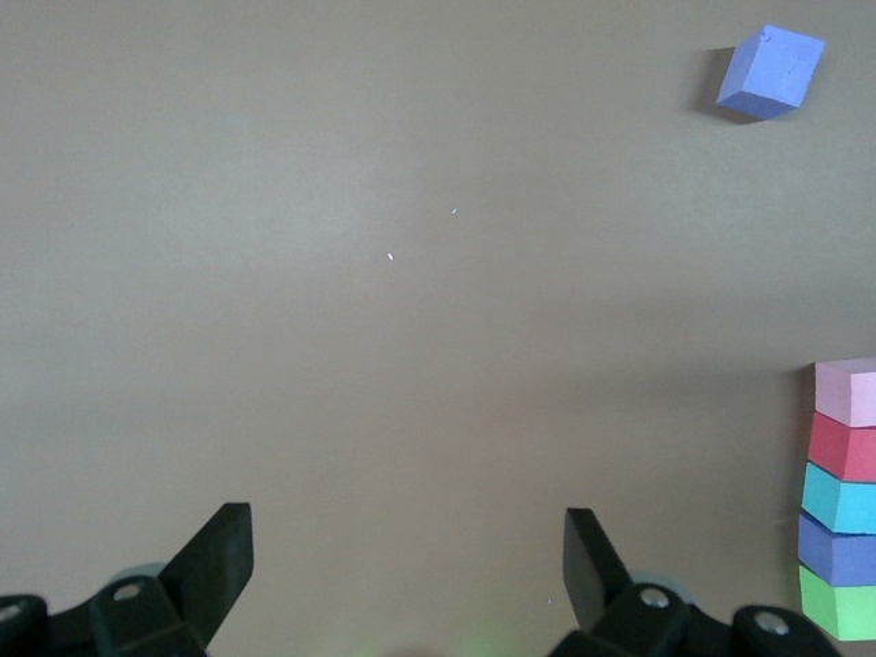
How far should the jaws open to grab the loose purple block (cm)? ~8 cm
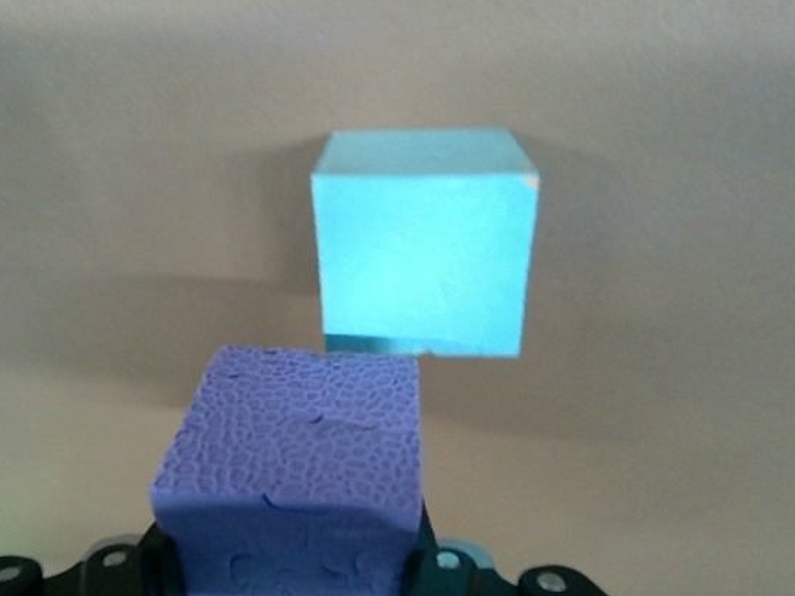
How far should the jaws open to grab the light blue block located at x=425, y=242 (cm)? ~6 cm
